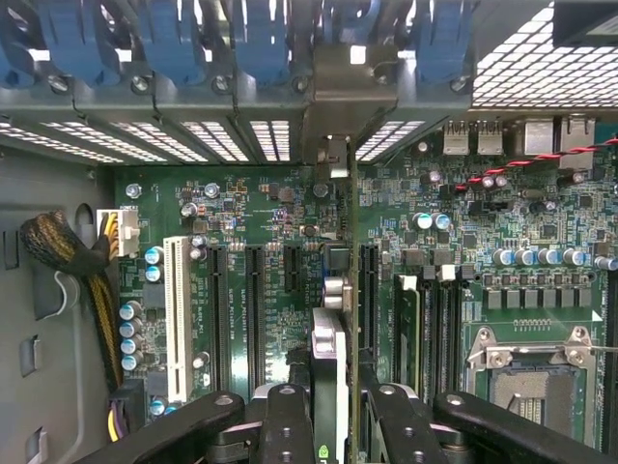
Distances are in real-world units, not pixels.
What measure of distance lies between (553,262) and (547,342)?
4.8cm

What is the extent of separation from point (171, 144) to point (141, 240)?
0.257ft

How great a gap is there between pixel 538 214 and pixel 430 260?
0.066 metres

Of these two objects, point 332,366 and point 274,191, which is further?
point 274,191

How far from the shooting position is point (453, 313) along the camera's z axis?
0.208 meters

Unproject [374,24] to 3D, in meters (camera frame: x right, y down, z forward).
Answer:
(0.015, -0.048, 0.086)

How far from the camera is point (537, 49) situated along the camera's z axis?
10.9 cm

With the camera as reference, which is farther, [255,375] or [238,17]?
[255,375]

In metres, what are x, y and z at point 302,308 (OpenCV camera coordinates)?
(-0.003, 0.039, 0.209)

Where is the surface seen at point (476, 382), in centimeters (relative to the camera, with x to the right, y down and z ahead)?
(9.6, 8.2, 21.4)

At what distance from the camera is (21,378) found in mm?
143

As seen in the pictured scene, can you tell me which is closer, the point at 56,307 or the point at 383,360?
the point at 56,307

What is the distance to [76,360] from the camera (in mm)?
179

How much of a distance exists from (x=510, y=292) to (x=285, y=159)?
0.460 ft

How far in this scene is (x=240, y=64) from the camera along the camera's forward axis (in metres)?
0.087

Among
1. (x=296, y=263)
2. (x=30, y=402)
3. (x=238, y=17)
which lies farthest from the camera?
(x=296, y=263)

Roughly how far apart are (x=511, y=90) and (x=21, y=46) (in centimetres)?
15.7

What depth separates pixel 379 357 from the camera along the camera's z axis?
0.210 meters

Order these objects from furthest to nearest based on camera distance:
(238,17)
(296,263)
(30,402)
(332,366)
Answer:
(296,263) > (30,402) > (332,366) > (238,17)

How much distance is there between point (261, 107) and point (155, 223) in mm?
129

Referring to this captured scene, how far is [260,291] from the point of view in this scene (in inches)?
8.14

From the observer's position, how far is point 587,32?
0.246 ft

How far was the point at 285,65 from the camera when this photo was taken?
0.290 ft
